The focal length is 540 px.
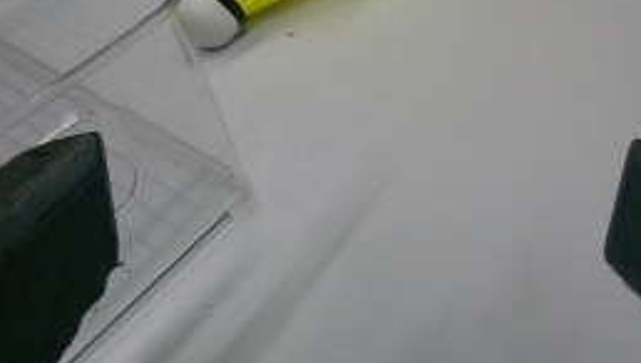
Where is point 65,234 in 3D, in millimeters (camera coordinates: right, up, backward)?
(-38, -8, -80)

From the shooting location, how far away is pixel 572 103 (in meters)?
0.198

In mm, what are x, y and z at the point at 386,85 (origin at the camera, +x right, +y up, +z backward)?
(27, 40, -224)

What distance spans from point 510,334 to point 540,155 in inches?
2.71

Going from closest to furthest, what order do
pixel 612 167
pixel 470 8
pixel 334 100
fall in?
pixel 612 167, pixel 334 100, pixel 470 8

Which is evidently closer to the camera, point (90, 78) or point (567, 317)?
point (90, 78)

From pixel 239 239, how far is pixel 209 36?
0.381ft

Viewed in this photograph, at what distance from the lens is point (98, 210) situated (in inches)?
3.48

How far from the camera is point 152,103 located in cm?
14.3

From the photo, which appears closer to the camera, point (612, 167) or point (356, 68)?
point (612, 167)

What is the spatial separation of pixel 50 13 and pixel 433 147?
15.7cm

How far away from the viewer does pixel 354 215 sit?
182mm

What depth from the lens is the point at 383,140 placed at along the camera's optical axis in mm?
203

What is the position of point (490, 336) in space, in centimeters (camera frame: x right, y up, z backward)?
(4.6, -4.2, -14.5)

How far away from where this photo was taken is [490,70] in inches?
8.60

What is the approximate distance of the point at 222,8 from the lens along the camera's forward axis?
250mm

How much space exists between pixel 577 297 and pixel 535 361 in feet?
0.076

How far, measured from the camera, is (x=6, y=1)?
241 mm

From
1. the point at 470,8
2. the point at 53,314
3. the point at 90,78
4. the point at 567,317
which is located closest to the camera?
the point at 53,314

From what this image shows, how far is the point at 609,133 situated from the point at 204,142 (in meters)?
0.138

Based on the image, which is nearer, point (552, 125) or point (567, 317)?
point (567, 317)

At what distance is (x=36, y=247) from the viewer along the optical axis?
0.073 m

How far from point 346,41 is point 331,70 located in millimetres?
23
